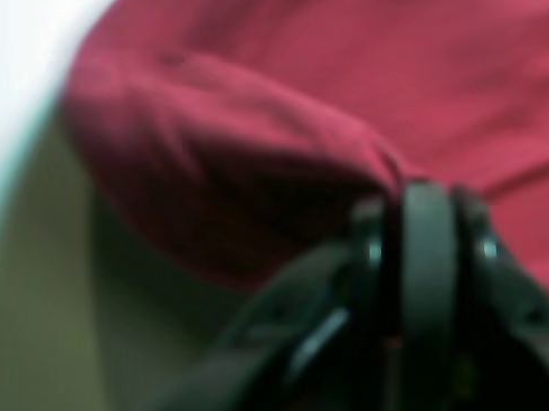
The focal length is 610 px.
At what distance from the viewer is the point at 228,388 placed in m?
0.072

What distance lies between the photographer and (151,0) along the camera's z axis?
0.710 ft

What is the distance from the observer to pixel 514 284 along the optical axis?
8.7 centimetres

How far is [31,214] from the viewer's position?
20.2 cm

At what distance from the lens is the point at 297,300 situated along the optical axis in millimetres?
89

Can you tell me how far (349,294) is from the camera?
9.3 cm

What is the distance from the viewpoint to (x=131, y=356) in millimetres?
203

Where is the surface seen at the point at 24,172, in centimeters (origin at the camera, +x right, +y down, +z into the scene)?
(-7.2, -0.9, 20.4)

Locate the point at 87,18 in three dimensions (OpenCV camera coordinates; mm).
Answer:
(-57, -59, 218)

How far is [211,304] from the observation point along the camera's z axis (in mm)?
214

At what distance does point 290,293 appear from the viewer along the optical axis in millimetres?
91

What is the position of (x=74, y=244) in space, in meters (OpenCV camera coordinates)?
(-0.059, 0.013, 0.204)
